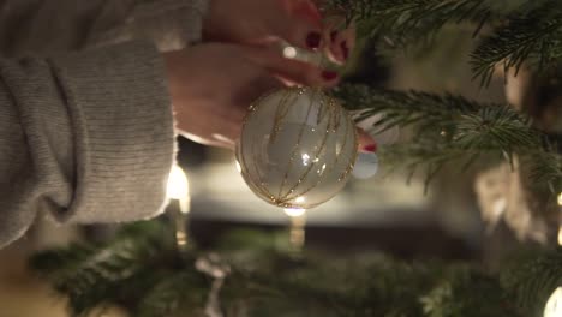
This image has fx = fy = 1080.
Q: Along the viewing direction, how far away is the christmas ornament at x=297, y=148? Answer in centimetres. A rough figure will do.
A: 70 cm
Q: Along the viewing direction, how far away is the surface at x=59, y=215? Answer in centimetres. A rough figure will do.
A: 78 cm
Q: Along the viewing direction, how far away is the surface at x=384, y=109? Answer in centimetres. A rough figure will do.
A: 77 cm
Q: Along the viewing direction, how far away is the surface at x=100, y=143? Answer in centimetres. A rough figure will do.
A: 76 cm
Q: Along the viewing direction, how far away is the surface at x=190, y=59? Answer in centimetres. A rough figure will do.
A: 80 cm
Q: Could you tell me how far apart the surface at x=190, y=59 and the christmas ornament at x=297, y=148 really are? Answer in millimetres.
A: 141 mm
